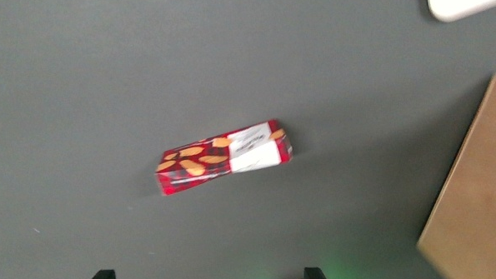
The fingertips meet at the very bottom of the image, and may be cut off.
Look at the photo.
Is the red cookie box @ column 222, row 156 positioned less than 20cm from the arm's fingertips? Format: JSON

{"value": false}

